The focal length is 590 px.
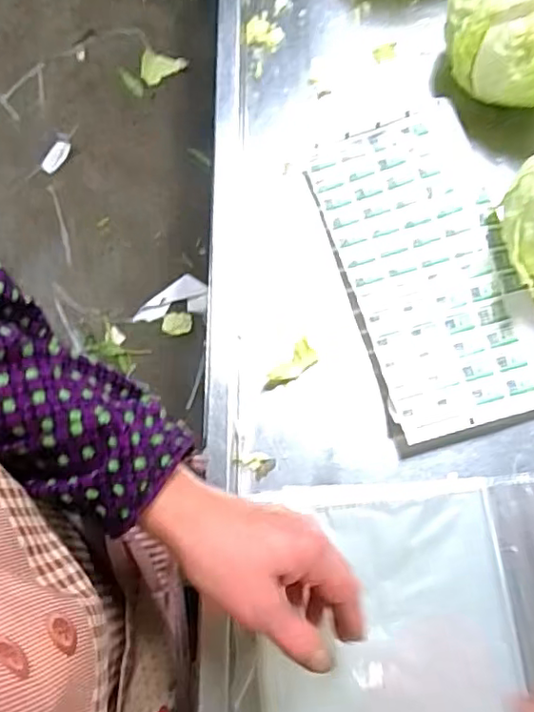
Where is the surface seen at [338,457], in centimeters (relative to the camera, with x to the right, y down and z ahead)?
(5.6, 8.2, 45.6)

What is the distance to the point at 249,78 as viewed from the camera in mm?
573

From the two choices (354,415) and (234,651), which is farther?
(354,415)

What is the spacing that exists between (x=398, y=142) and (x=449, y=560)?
350 mm

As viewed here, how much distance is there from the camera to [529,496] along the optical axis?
440mm

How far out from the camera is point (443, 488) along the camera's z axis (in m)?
0.44

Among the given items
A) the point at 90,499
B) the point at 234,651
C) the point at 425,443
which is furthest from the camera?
the point at 425,443

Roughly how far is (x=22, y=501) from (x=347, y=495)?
248mm

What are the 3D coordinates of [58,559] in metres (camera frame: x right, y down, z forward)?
(-0.096, 0.096, 0.269)

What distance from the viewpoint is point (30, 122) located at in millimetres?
1456

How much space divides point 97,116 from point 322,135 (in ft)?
3.68

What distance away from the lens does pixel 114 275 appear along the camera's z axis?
4.399ft

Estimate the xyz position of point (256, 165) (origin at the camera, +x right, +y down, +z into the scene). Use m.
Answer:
(-0.008, -0.164, 0.533)

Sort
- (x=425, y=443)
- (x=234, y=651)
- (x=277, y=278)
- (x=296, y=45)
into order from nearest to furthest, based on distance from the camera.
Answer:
(x=234, y=651) → (x=425, y=443) → (x=277, y=278) → (x=296, y=45)

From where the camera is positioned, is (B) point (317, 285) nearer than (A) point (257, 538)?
No

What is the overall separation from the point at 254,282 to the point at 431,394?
0.18 metres

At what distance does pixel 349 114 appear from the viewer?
541 millimetres

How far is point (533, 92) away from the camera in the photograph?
50.3cm

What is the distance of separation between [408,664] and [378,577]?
0.203ft

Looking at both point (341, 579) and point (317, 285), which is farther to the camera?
point (317, 285)

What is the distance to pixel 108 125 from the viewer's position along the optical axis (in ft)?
4.86

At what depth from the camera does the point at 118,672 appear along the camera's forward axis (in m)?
0.39

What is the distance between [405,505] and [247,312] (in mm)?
203
